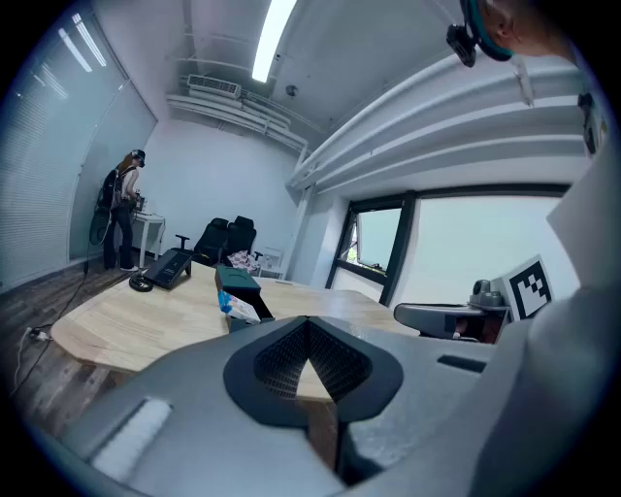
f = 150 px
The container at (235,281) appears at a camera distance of 0.53 meters.
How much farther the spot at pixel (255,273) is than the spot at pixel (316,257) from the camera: 0.30 meters.
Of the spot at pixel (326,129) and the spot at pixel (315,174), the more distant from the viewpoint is the spot at pixel (326,129).
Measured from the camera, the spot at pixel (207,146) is 2.02 meters away.
